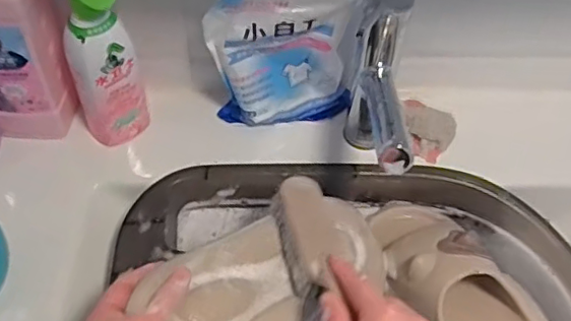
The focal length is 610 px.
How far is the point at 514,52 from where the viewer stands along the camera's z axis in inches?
31.04

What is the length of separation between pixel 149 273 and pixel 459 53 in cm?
51.7

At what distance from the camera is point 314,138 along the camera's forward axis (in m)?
0.718

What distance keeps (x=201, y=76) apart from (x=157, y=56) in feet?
0.204

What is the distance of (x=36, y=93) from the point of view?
2.060 feet

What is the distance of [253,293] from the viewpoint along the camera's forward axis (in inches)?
20.58

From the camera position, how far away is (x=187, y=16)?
656 mm

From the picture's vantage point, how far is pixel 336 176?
663 millimetres

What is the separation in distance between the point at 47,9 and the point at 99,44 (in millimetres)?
81

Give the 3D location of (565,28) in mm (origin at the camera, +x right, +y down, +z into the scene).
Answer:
(345, -164, 750)

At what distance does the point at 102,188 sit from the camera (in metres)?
0.660

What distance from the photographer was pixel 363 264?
23.22 inches

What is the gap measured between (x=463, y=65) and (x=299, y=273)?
0.431 meters

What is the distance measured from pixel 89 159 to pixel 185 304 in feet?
0.864

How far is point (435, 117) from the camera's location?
2.252 feet

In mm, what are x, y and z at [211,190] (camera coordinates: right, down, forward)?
(-82, 31, 670)

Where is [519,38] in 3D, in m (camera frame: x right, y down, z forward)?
(0.300, -0.159, 0.780)
